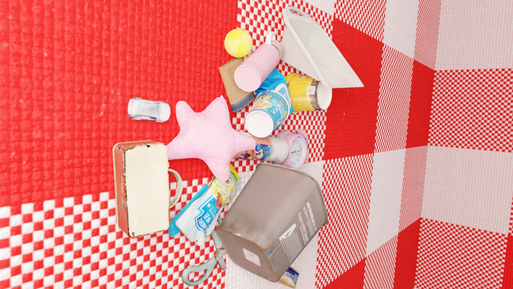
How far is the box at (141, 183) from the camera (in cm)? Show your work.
Edge pixels: (140, 141), (145, 235)
True size across the view ~ 17.1 cm
Size in the image = sqrt((145 - 140)**2 + (235 - 141)**2) = 94 px
Focal length ~ 370 px
Distance = focal length * true size / size in the image = 370 * 17.1 / 94 = 67.3 cm
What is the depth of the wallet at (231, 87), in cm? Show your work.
Edge pixels: (229, 60), (244, 107)
True size across the view ~ 11.9 cm
Size in the image = sqrt((244 - 229)**2 + (107 - 60)**2) = 49 px
Distance = focal length * true size / size in the image = 370 * 11.9 / 49 = 89.9 cm
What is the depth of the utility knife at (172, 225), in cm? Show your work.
Edge pixels: (209, 183), (173, 237)
True size across the view ~ 14.6 cm
Size in the image = sqrt((209 - 173)**2 + (237 - 183)**2) = 65 px
Distance = focal length * true size / size in the image = 370 * 14.6 / 65 = 83.1 cm
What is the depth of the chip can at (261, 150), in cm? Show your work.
Edge pixels: (237, 154), (285, 159)
True size across the view ~ 12.2 cm
Size in the image = sqrt((285 - 237)**2 + (159 - 154)**2) = 48 px
Distance = focal length * true size / size in the image = 370 * 12.2 / 48 = 94.0 cm
